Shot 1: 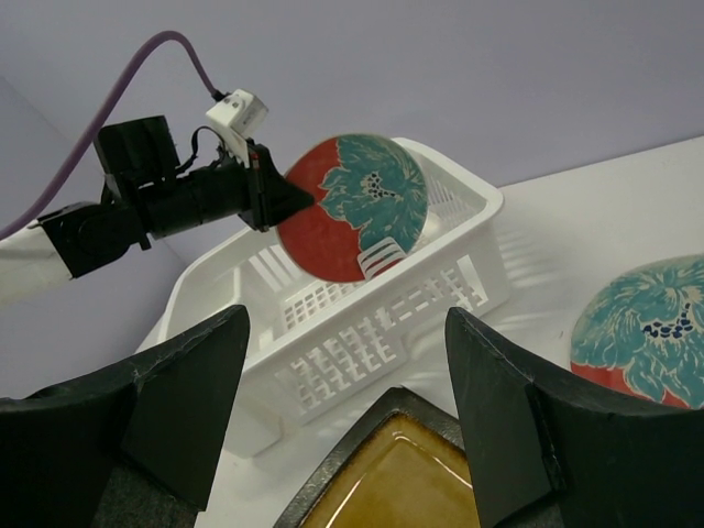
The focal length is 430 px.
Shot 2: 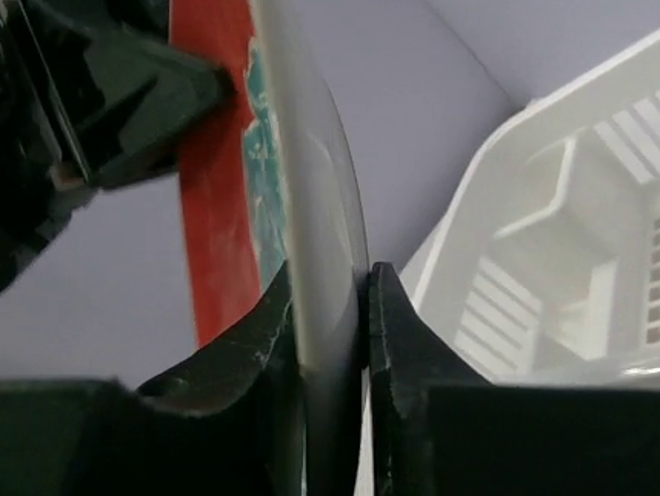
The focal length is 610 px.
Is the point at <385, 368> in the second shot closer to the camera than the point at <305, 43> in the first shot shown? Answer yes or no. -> Yes.
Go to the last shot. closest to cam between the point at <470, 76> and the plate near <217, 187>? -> plate near <217, 187>
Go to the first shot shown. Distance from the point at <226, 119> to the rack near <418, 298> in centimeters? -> 25.8
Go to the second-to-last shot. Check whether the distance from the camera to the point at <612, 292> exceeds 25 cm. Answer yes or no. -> Yes.
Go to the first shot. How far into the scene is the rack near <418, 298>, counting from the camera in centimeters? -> 43.4
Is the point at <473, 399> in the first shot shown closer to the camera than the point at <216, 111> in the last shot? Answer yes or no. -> Yes.
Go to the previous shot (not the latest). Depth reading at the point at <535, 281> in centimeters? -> 50.0
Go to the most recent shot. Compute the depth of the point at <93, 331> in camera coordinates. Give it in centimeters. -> 82.5
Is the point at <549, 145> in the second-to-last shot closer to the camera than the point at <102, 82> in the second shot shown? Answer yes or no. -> No.
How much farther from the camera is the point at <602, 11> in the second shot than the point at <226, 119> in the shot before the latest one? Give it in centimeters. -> 24.3
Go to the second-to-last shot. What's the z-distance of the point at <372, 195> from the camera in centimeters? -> 59.0
